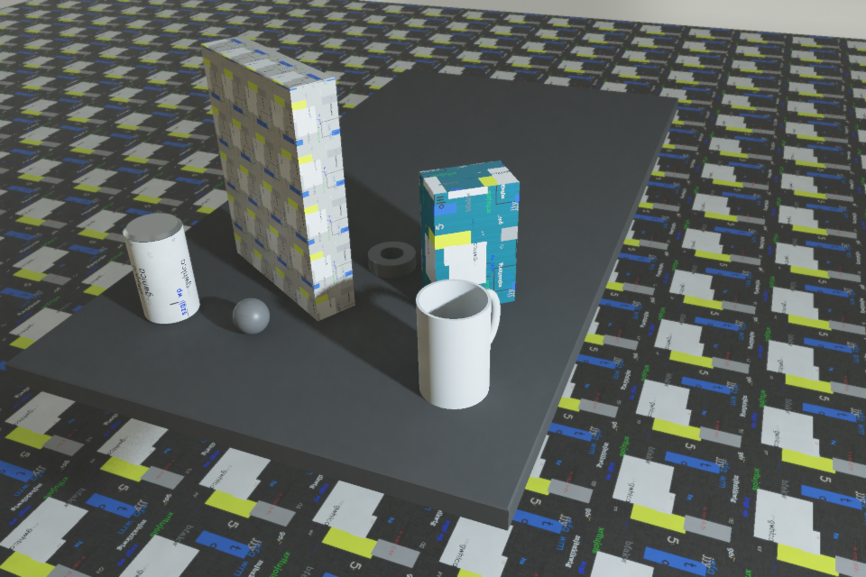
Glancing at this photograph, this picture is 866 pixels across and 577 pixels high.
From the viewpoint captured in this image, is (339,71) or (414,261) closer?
(414,261)

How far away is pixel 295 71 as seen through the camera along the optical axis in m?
0.84

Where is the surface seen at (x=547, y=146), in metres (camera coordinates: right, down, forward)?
(0.201, -0.251, 1.393)

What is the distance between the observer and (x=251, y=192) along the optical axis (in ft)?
3.21

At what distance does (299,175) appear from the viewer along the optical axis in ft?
2.79

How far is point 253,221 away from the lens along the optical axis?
1.01 metres

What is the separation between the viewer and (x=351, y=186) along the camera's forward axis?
1.27 m

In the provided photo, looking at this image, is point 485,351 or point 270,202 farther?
point 270,202

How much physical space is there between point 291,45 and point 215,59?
392.8 cm

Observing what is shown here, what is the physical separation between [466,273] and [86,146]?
2954 millimetres

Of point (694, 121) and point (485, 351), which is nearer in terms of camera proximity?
point (485, 351)

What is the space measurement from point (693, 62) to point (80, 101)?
3.15 meters

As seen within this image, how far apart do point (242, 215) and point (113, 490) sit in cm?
99.4

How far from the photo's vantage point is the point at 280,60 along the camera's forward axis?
2.883 ft

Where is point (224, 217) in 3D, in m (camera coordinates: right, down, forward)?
(-0.314, -0.107, 1.189)

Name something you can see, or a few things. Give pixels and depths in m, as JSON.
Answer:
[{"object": "mug", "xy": [456, 342], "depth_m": 0.771}, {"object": "ball", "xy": [251, 315], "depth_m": 0.910}]

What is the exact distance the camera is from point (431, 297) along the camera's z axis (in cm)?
82.0

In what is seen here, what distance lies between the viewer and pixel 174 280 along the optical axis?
3.037ft
